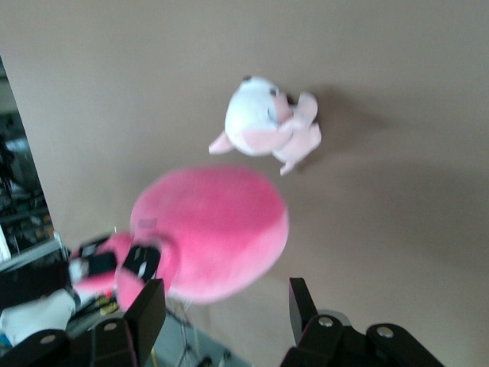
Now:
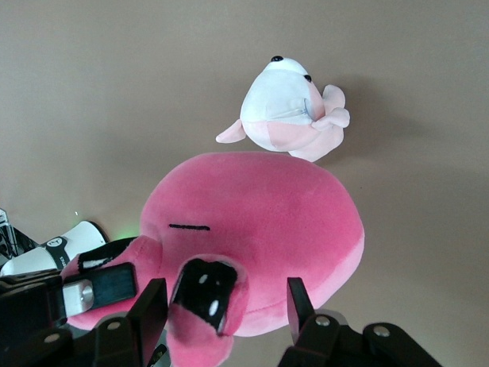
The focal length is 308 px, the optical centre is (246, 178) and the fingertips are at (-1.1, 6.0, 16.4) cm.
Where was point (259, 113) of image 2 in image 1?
[236, 125]
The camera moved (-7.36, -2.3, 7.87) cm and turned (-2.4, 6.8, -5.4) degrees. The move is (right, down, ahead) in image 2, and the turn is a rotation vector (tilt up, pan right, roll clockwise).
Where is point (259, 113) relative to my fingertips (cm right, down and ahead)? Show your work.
In image 1: (236, 125)
Lens distortion: small
Corrected for the turn = (236, 125) rotated by (2.4, -6.8, 5.4) degrees = (205, 109)
Shift in x = 205 - 259 = -54 px
Pixels from centre = 205 - 246 = -41 px
Depth = (focal length * move right - pixels from centre * move ahead) / shift = (308 * (-7.36) - (-41) * 7.87) / (-54) = (-2266.88 - (-322.67)) / (-54) = -1944.21 / (-54) = 36.0 cm
Right of the camera = (x - centre x) * depth / focal length = (259 - 246) * 36.0 / 308 = 1.5 cm
Down from the camera = (y - centre y) * depth / focal length = (113 - 178) * 36.0 / 308 = -7.6 cm
From the fingertips = (right, down, depth) - fingertips = (1.5, -7.6, 36.0) - (-1.1, 6.0, 16.4) = (2.6, -13.6, 19.6) cm
Between the fingers? no
